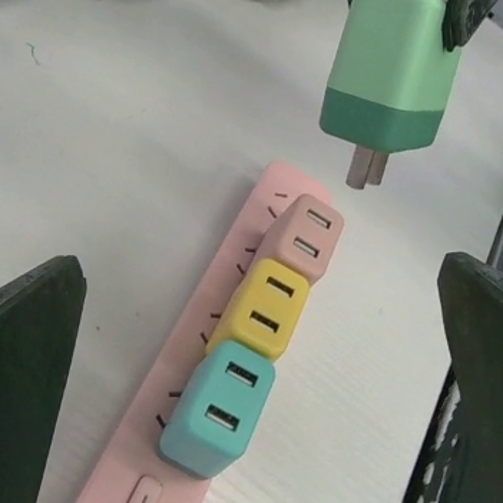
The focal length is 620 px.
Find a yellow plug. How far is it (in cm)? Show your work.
Position in the image: (265, 305)
Endpoints: (230, 301), (291, 333)
Size in pixels = √((291 - 230)² + (333 - 301)²) = 69 px
Real size ≈ 2.8 cm
Distance = focal length × real size / size in pixels = 620 × 2.8 / 69 = 25.2 cm
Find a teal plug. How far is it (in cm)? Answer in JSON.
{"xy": [396, 66], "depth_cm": 17.1}
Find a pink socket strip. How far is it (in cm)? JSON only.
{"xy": [139, 495], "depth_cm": 23.6}
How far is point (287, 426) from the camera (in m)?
0.305
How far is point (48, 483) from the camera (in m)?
0.252
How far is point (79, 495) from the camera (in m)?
0.231
